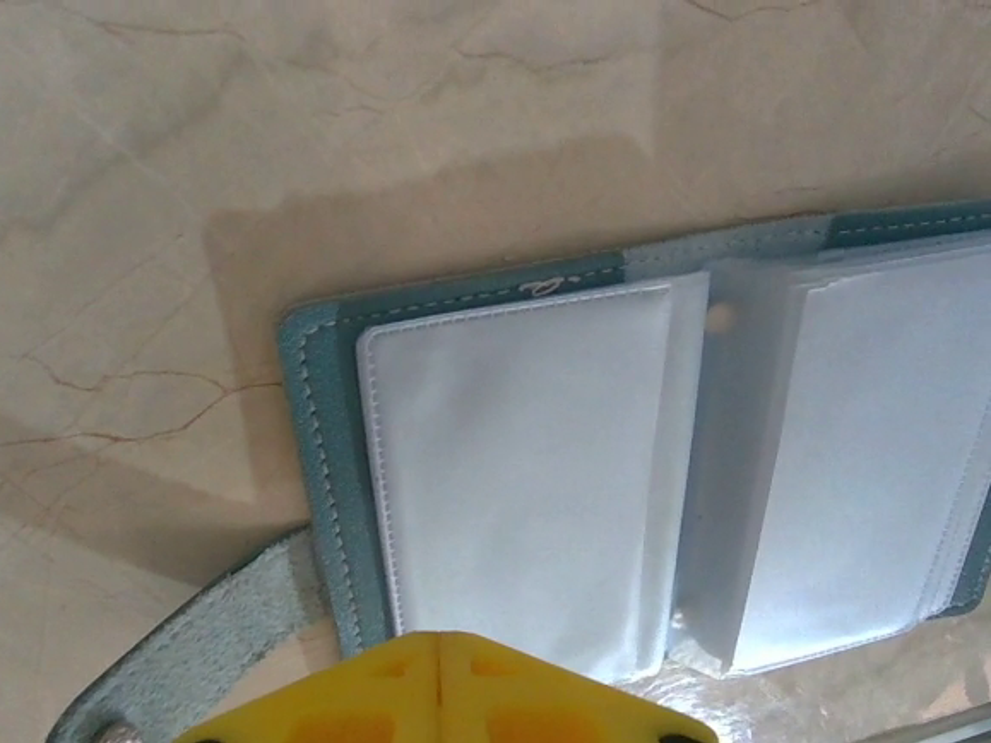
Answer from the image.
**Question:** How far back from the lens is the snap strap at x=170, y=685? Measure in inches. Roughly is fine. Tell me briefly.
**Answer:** I'd estimate 4 inches.

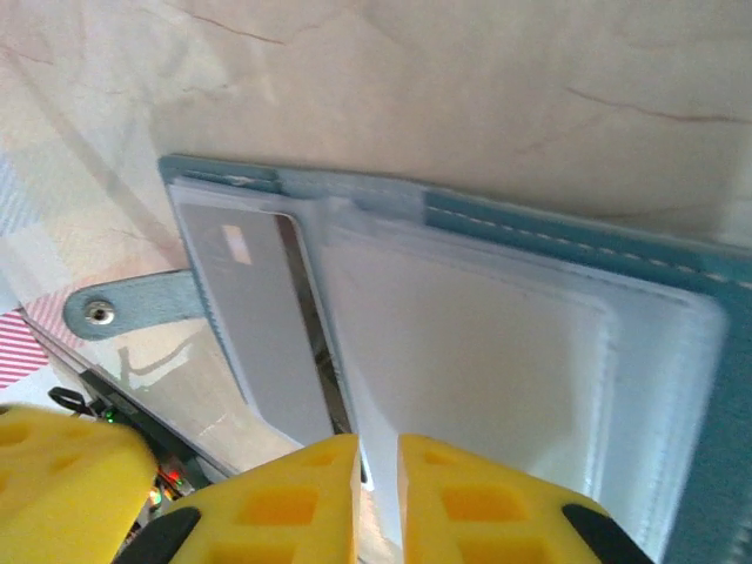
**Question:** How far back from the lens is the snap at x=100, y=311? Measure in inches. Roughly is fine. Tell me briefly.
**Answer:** I'd estimate 7 inches.

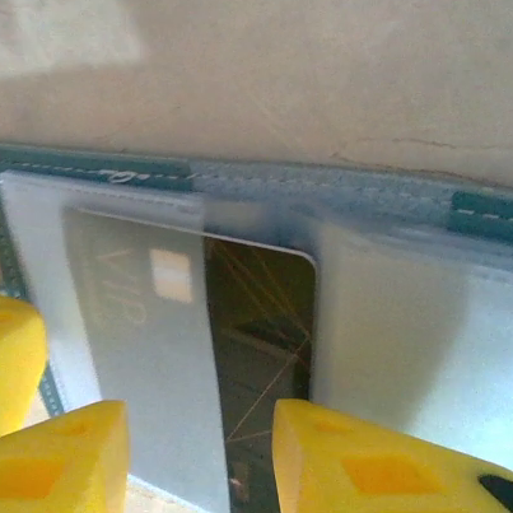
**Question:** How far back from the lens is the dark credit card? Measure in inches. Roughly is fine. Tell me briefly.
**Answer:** I'd estimate 4 inches.

